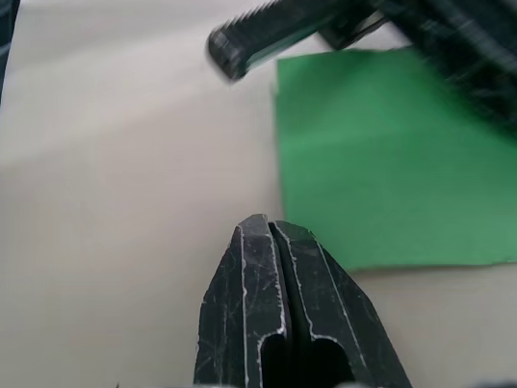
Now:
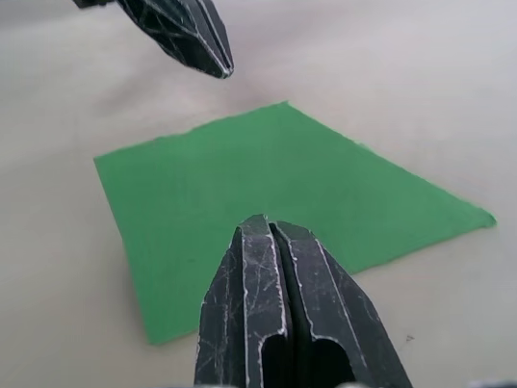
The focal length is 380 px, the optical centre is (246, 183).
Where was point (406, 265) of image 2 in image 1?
out of view
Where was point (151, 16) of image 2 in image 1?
moved
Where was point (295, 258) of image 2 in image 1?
on the gripper
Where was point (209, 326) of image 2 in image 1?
on the gripper
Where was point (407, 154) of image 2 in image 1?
out of view
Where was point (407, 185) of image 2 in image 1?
out of view
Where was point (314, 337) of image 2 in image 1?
on the gripper
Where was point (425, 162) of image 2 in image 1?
out of view
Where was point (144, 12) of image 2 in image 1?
moved
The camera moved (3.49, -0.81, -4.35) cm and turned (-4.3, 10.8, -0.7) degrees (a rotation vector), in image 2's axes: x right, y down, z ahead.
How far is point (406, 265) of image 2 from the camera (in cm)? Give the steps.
Same point in image 1: out of view, so can't triangulate
Depth by eye: about 15.3 cm
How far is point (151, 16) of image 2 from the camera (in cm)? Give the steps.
Same point in image 1: it moved, so can't triangulate
Depth by eye: about 15.8 cm
